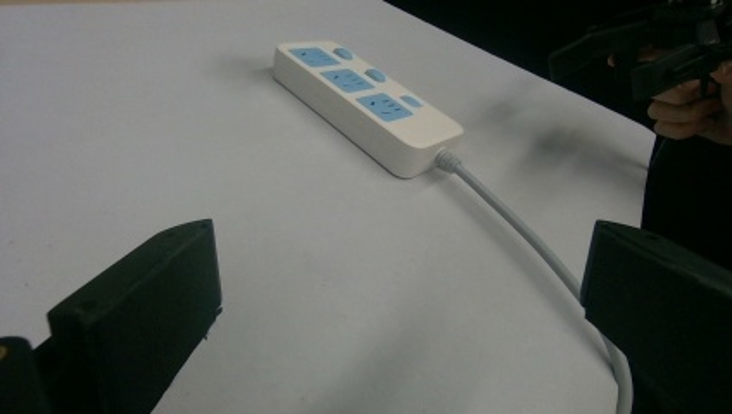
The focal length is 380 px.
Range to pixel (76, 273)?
approximately 0.162 m

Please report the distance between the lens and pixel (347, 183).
approximately 0.253 m

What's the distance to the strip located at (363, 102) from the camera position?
approximately 0.279 m

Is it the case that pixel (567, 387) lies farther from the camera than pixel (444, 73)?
nope

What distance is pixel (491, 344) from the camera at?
approximately 0.191 m

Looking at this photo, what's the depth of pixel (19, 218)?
approximately 0.173 m

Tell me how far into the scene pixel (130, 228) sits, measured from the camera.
approximately 0.185 m

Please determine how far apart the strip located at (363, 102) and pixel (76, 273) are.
approximately 0.201 m

